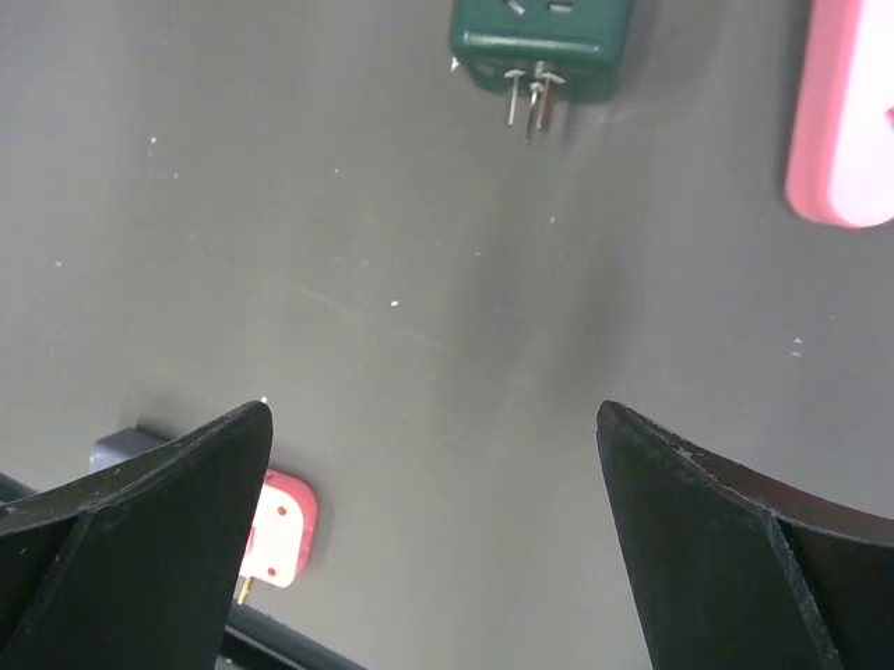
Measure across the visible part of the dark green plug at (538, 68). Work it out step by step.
Real size: about 5.3 cm
Endpoints: (464, 68), (618, 68)
Size in the image = 618 - 464 = 154 px
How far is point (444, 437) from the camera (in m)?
0.259
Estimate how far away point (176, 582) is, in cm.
9.6
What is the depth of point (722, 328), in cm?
22.2
